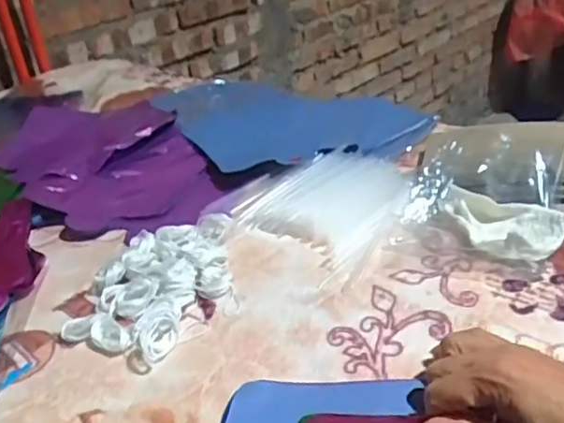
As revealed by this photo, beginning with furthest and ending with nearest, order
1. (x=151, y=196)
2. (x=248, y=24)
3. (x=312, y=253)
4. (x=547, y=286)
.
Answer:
(x=248, y=24) → (x=151, y=196) → (x=312, y=253) → (x=547, y=286)

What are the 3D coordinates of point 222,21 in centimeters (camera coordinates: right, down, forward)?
(-13.1, -41.8, 132.9)

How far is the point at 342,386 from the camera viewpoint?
395 mm

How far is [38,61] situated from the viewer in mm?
1057

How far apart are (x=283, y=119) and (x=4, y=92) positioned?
52.9cm

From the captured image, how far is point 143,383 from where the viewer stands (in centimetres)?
42.8

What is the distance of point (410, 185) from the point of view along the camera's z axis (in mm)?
584

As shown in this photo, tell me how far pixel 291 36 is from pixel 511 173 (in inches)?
41.74

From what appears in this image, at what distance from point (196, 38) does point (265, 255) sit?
886mm

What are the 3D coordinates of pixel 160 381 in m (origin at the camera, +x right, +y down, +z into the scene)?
(-0.085, 0.119, 0.426)

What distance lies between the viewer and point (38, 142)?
0.827 metres

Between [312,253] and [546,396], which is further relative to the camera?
[312,253]

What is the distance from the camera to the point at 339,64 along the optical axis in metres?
1.735

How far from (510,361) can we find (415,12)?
1997mm

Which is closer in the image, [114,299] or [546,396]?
[546,396]

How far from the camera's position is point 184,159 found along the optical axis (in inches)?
28.09

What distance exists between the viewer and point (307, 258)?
0.539 metres

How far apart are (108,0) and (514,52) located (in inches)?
80.88

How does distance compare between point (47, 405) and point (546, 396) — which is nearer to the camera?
point (546, 396)

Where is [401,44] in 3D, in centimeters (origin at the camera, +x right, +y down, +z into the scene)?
(40.7, -56.7, 205.1)

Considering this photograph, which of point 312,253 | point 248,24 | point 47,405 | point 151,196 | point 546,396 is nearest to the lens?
point 546,396

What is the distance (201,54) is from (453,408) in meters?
1.142

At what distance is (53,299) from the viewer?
526 mm
